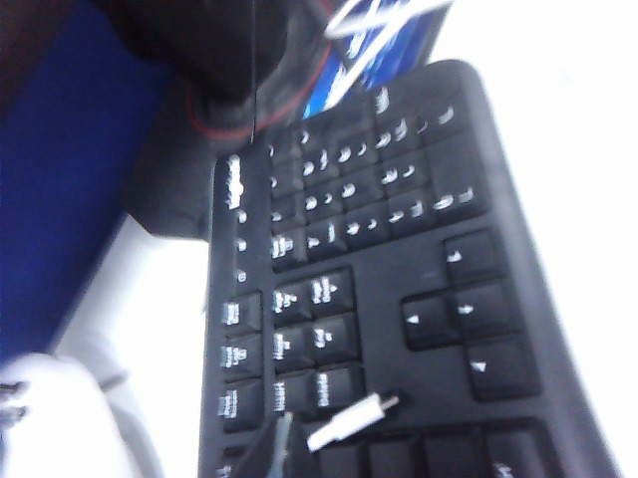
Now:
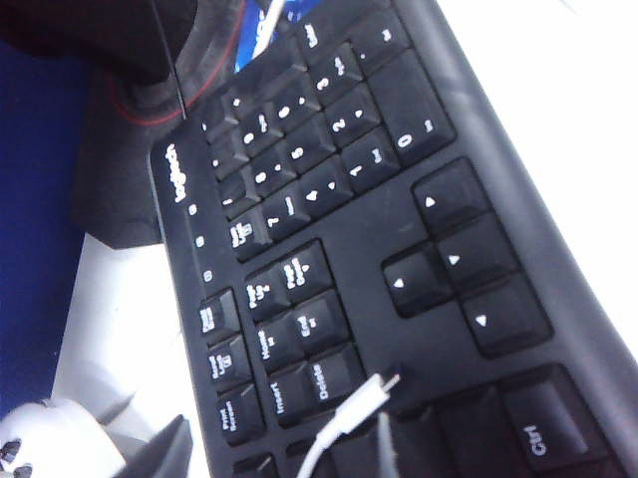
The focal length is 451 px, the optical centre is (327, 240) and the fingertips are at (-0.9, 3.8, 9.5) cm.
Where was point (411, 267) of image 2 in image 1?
[427, 308]
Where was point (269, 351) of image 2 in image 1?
[283, 353]
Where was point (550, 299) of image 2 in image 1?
[542, 362]
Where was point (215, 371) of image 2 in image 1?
[229, 361]
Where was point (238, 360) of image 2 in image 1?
[253, 356]
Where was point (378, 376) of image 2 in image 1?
[377, 396]
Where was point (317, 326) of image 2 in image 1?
[332, 340]
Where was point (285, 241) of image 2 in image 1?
[320, 262]
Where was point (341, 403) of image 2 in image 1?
[338, 413]
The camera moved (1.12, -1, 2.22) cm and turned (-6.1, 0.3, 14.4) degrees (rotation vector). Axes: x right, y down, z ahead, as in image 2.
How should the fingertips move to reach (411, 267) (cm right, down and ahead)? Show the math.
In image 1: (427, 308)
Lens distortion: small
Corrected for the turn = (427, 308) rotated by (6.1, -0.3, -14.4) degrees = (432, 234)
Shift in y = 234 − 267 = -33 px
Pixels from centre = 234 − 240 = -6 px
Depth = (focal length × move down − pixels from centre × move ahead) / shift = (451 × (-1) − (-6) × 2.22) / (-33) = (-451 − (-13.32)) / (-33) = -437.68 / (-33) = 13.3 cm
Right of the camera = (x − centre x) × depth / focal length = (411 − 327) × 13.3 / 451 = 2.5 cm
Down from the camera = (y − centre y) × depth / focal length = (267 − 240) × 13.3 / 451 = 0.8 cm
From the fingertips = (right, down, depth) − fingertips = (2.5, 0.8, 13.3) − (-0.9, 3.8, 9.5) = (3.4, -3.0, 3.8) cm
Would closing now pinch that exact spot? no
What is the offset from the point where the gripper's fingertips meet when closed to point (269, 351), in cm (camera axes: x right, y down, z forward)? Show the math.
In image 1: (283, 353)
Lens distortion: small
Corrected for the turn = (283, 353) rotated by (6.1, -0.3, -14.4) degrees = (305, 311)
Shift in y = 311 − 351 = -40 px
Pixels from centre = 311 − 240 = 71 px
Depth = (focal length × move down − pixels from centre × move ahead) / shift = (451 × (-1) − 71 × 2.22) / (-40) = (-451 − 157.62) / (-40) = -608.62 / (-40) = 15.2 cm
Right of the camera = (x − centre x) × depth / focal length = (269 − 327) × 15.2 / 451 = -2.0 cm
Down from the camera = (y − centre y) × depth / focal length = (351 − 240) × 15.2 / 451 = 3.7 cm
From the fingertips = (right, down, depth) − fingertips = (-2.0, 3.7, 15.2) − (-0.9, 3.8, 9.5) = (-1.1, -0.1, 5.7) cm
Would closing now pinch that exact spot? no
